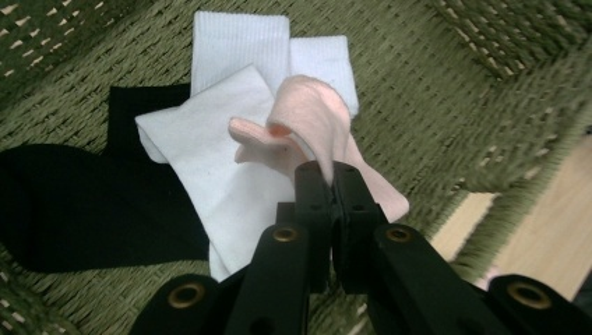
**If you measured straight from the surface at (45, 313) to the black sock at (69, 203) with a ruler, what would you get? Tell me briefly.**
Straight line: 6.6 cm.

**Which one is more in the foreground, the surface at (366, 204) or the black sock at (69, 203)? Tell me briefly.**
The surface at (366, 204).

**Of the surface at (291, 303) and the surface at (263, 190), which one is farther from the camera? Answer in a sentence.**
The surface at (263, 190) is further.

